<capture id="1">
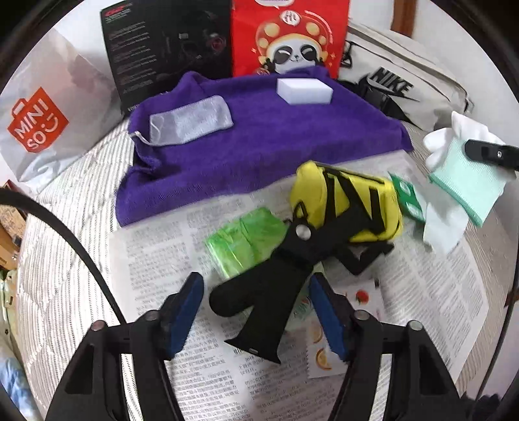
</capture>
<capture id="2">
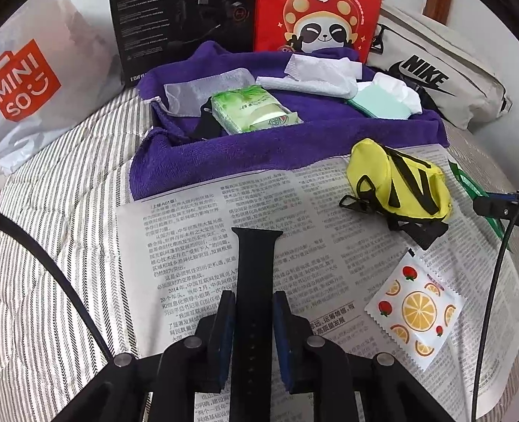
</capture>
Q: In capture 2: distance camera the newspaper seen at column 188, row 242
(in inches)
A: 5.4 inches
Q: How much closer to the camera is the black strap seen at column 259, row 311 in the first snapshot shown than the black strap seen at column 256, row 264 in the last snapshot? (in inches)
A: 1.0 inches
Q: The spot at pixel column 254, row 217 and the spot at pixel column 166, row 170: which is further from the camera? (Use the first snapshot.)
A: The spot at pixel column 166, row 170
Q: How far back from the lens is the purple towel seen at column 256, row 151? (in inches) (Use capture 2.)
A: 6.2 inches
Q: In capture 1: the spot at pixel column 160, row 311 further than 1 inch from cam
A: Yes
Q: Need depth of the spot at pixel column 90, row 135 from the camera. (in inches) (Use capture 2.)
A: 8.5 inches
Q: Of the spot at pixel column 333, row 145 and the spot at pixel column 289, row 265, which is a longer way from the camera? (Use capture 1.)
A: The spot at pixel column 333, row 145
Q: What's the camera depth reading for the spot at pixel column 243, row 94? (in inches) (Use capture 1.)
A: 10.7 inches
